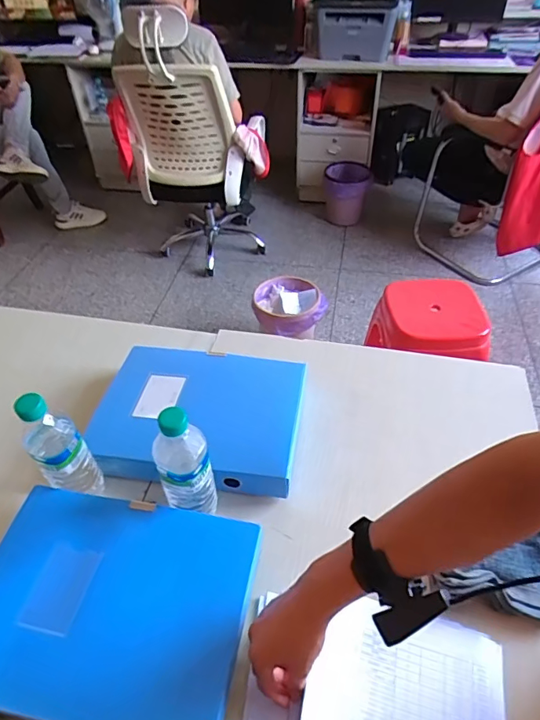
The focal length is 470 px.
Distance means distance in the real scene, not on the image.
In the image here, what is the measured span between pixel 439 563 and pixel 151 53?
200.3 cm

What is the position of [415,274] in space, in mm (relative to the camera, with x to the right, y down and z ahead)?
(800, -468, 2583)

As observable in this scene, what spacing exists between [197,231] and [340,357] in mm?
2148

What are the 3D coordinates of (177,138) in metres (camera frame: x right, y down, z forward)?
(-0.417, -1.003, 2.127)

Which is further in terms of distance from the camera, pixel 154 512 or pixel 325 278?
pixel 325 278

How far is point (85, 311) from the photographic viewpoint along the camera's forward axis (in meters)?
2.364

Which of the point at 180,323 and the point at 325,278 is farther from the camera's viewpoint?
the point at 325,278

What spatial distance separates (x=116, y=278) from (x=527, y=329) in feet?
6.934

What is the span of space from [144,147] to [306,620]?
87.62 inches

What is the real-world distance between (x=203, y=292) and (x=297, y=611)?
2.147 meters

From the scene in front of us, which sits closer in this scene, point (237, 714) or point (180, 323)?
point (237, 714)

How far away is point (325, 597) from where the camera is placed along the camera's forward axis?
0.442 meters

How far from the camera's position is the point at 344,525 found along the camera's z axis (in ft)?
2.291

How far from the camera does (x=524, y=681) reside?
0.536 meters

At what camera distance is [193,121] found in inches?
80.91

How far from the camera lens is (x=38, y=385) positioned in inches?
34.98

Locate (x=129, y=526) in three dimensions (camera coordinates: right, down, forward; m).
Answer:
(-0.177, 0.209, 0.590)

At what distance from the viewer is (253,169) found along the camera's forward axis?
2286mm

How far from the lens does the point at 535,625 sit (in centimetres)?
55.8

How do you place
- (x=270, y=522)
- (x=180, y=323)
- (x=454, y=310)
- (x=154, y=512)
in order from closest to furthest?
(x=154, y=512), (x=270, y=522), (x=454, y=310), (x=180, y=323)

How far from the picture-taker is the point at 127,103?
199.7 cm

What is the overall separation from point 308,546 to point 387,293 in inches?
42.56

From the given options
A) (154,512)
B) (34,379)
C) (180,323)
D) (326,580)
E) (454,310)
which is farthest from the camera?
(180,323)
